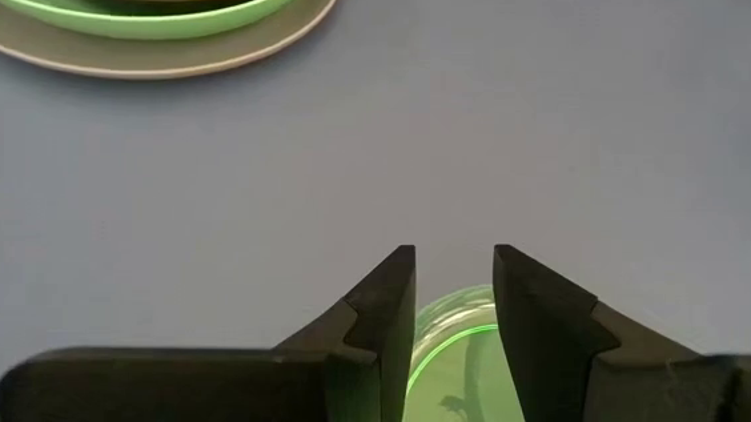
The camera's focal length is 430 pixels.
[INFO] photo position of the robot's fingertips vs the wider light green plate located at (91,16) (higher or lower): lower
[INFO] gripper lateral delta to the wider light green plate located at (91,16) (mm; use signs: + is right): -188
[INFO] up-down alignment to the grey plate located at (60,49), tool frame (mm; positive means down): -46
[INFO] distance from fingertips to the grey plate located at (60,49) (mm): 273
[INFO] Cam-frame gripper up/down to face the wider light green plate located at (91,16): up
